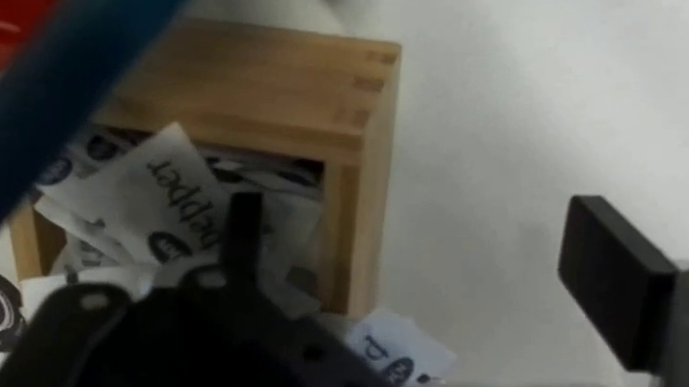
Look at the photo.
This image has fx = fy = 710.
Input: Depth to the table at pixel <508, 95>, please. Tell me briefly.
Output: Roughly 19.7cm.
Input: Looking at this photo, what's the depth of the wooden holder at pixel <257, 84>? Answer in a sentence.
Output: The wooden holder at pixel <257, 84> sits about 16.6cm away.
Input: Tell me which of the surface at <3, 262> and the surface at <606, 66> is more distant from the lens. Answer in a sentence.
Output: My answer is the surface at <3, 262>.
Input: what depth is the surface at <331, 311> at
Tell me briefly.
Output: 16.5cm or so.
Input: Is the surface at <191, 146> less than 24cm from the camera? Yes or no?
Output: yes
